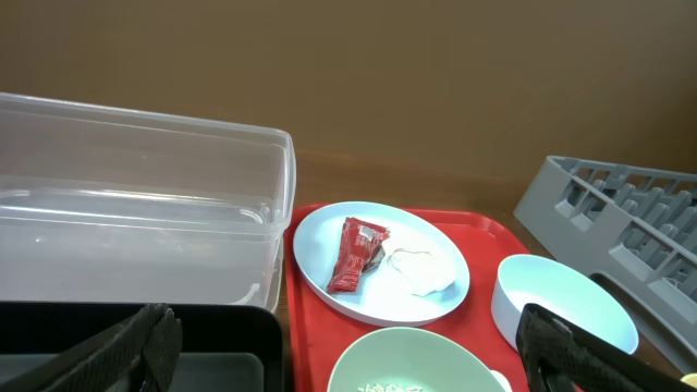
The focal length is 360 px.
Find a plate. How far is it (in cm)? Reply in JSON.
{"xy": [383, 305], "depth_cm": 32.7}
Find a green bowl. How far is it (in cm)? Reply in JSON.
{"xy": [403, 355], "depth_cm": 26.4}
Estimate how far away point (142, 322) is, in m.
0.080
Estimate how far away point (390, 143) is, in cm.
62.2
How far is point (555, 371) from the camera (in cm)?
7.9
